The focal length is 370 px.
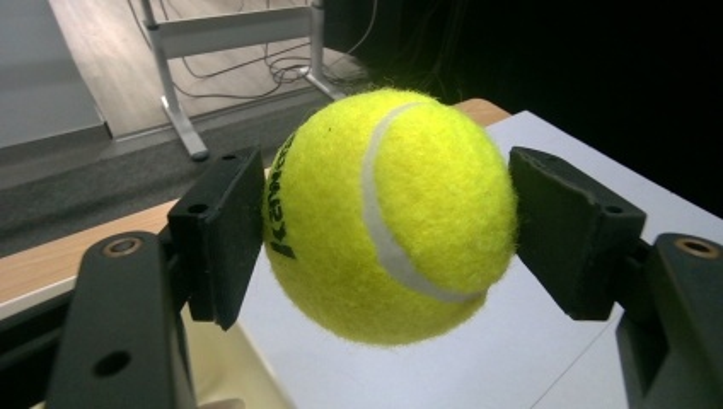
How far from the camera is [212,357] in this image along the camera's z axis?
10.33 inches

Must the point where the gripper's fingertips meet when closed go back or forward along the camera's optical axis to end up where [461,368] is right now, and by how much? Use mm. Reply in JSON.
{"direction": "forward", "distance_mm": 203}

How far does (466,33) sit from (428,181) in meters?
1.662

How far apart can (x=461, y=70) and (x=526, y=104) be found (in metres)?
0.365

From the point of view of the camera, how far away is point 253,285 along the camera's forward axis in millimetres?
348

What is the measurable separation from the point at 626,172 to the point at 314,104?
163.6cm

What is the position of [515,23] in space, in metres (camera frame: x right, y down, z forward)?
(0.557, -0.655, 1.324)

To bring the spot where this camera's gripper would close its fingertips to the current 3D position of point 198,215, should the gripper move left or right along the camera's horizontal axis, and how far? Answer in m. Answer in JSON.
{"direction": "left", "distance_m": 0.037}

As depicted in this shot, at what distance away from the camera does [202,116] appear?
1791 mm

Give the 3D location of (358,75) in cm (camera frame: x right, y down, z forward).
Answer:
(-1.4, -79.4, 228.0)

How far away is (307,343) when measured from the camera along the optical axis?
1.025ft

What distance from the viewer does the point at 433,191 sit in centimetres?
8.2

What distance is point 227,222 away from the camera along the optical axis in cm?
8.0

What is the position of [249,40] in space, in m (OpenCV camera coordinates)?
(-0.531, -0.785, 1.757)

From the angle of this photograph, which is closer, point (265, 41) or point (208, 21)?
point (208, 21)

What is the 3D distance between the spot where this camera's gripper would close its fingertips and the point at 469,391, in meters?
0.260

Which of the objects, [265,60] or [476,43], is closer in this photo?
[476,43]

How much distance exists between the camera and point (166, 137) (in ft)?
5.376

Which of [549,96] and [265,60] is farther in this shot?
[265,60]

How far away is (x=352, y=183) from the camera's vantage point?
3.28 inches

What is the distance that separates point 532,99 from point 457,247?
146.2cm

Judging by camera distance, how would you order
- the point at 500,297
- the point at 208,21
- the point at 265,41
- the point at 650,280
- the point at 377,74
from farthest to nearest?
1. the point at 377,74
2. the point at 265,41
3. the point at 208,21
4. the point at 500,297
5. the point at 650,280

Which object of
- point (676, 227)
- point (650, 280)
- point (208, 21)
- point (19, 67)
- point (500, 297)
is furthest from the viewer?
point (208, 21)

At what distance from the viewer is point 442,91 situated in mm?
1655

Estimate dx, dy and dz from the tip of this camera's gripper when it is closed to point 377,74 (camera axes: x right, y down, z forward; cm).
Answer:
(9.8, -80.8, 219.3)

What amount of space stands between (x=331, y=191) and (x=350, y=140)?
1.3cm

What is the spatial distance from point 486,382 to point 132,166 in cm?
158.1
